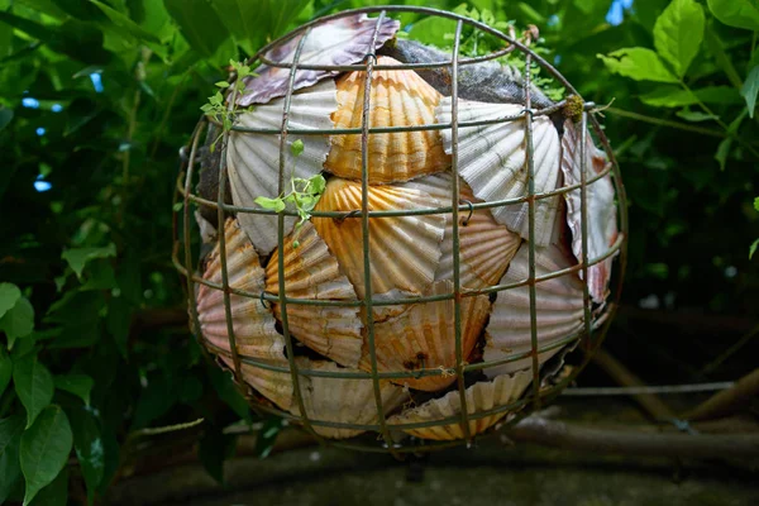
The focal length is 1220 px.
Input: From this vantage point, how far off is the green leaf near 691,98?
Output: 1115 mm
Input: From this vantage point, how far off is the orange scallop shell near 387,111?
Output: 889 mm
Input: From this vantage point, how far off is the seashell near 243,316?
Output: 925 mm
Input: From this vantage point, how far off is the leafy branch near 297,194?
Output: 858 mm
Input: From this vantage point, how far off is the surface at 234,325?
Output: 934 mm
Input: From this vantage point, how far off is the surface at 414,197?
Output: 871 mm
